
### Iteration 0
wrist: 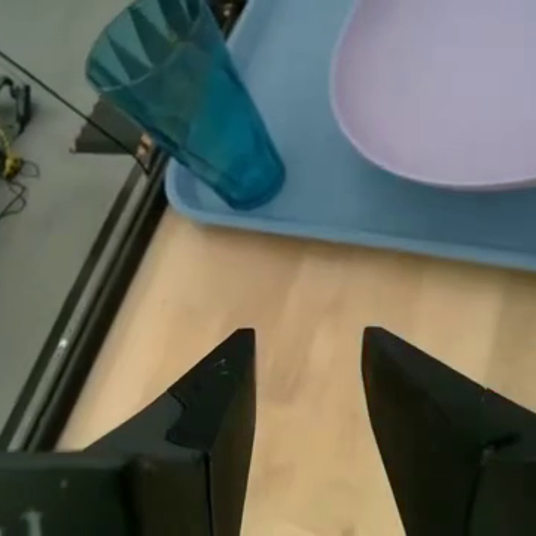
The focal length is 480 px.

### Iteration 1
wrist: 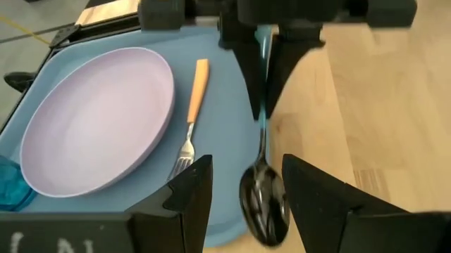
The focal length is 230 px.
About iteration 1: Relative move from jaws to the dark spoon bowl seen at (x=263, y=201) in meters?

right: 0.014 m, down: 0.040 m, forward: 0.027 m

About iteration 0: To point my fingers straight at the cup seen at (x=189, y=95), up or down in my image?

up

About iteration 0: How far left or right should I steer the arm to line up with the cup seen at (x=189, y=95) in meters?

left: 0.059 m

